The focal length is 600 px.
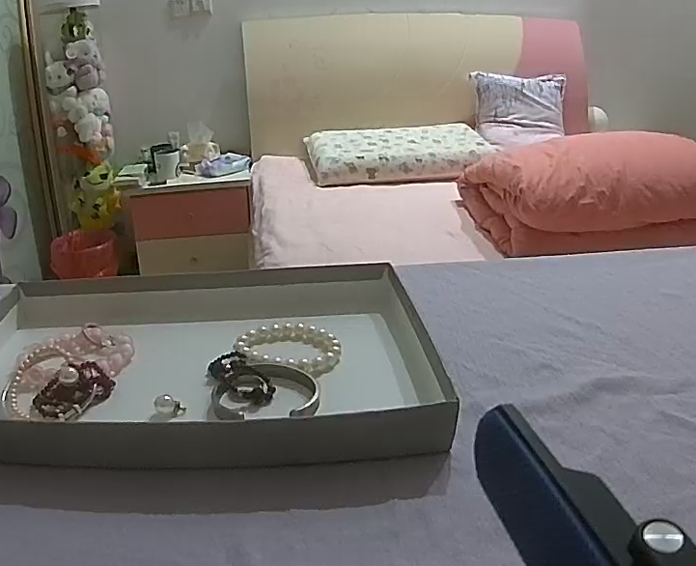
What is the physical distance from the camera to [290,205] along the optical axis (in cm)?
179.2

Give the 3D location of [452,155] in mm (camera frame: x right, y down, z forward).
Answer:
(365, -426, 1986)

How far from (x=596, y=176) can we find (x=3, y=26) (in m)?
2.032

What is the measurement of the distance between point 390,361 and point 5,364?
291 mm

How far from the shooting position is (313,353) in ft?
1.411

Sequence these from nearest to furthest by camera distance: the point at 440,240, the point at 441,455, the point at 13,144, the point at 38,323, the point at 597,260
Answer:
the point at 441,455
the point at 38,323
the point at 597,260
the point at 440,240
the point at 13,144

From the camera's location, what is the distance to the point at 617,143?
1.423 m

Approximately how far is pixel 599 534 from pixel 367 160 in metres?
1.935

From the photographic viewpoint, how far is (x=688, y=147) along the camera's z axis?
137.7cm

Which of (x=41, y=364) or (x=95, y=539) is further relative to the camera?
(x=41, y=364)

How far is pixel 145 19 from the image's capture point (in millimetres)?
2100

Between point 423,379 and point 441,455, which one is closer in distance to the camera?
point 441,455

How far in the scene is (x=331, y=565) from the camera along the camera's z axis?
251mm

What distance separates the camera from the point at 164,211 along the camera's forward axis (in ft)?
6.787

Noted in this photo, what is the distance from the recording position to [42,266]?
2.195m

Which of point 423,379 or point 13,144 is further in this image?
point 13,144

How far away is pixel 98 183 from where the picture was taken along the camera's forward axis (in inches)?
82.60

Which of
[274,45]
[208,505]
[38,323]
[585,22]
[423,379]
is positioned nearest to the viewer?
[208,505]

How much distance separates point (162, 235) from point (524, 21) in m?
1.725

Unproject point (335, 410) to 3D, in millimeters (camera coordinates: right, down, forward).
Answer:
(-6, 79, 365)

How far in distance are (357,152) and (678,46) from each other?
183.8cm

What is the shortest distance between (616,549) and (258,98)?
2.314 meters

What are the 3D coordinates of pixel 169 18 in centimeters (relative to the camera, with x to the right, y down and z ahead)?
(-68.0, -105.3, 211.6)
